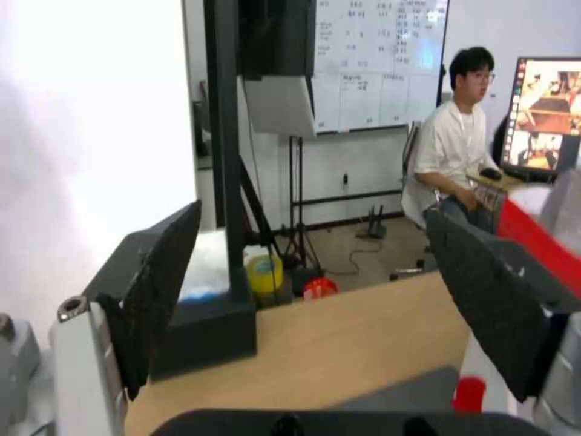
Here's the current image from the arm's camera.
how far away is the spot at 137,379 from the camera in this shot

8.6cm

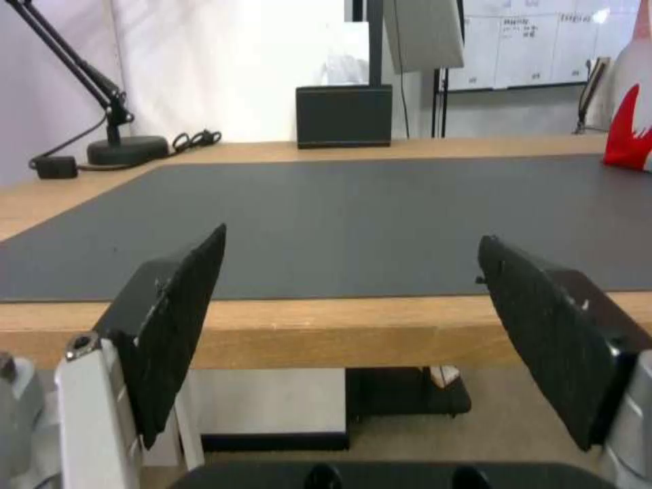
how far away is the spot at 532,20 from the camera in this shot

251.2cm

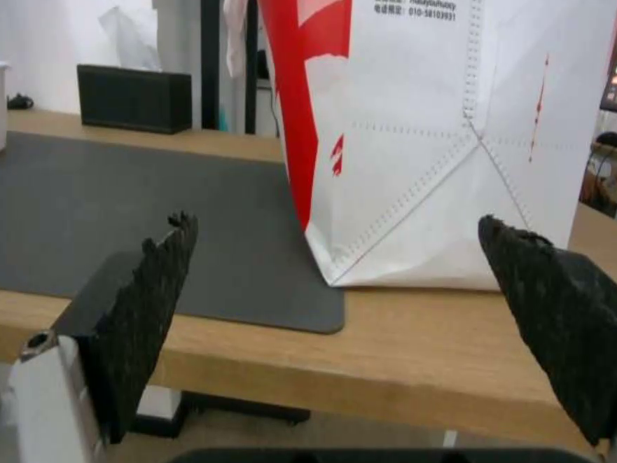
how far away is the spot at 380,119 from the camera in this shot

22.8cm

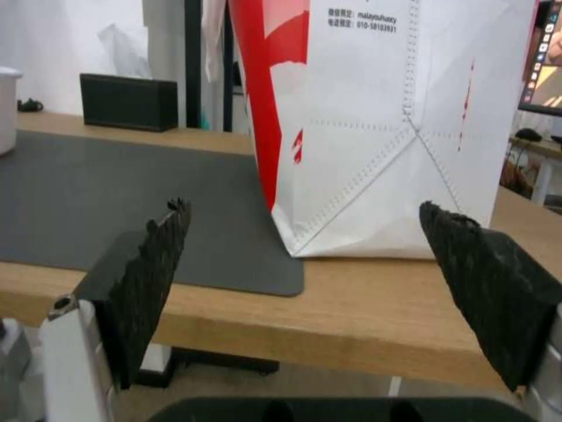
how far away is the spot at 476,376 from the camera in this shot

17.6cm

